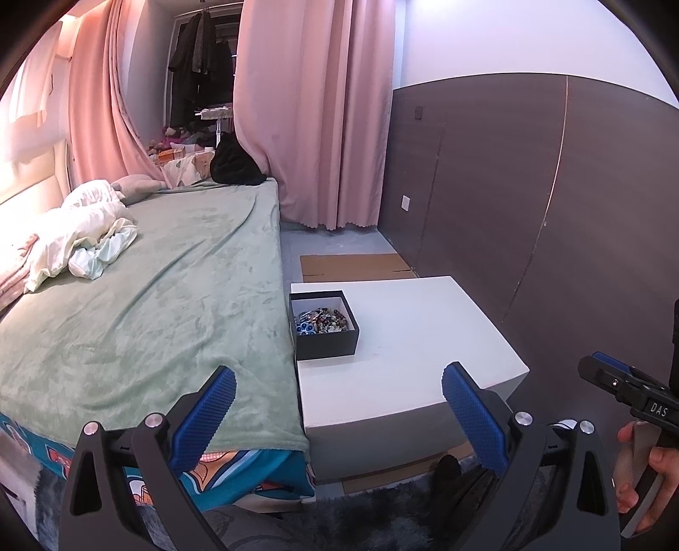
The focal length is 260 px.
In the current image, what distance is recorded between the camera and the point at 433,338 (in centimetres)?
50.9

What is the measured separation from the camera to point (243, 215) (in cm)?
103.6

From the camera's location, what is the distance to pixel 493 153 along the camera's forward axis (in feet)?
2.723

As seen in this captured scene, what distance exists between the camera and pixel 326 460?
43.6cm

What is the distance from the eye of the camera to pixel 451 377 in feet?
0.343

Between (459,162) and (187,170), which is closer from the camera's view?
(459,162)

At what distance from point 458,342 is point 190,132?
2982mm

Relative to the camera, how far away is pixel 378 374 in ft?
1.396

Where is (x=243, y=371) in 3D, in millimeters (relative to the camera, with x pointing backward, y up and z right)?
(-403, -136, -161)

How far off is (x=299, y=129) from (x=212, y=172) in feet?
2.200

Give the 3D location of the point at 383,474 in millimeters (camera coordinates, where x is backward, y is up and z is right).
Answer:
(-631, -550, 130)

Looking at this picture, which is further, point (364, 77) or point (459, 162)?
point (364, 77)

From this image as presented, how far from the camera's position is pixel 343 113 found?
4.882ft

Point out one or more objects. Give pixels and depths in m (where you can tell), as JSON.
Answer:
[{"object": "black box", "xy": [325, 325]}, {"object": "green bed", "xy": [149, 305], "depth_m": 0.505}]

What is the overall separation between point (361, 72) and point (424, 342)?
1817mm

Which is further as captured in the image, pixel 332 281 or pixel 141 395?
pixel 332 281

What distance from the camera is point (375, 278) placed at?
5.065 feet

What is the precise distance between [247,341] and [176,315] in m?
0.193
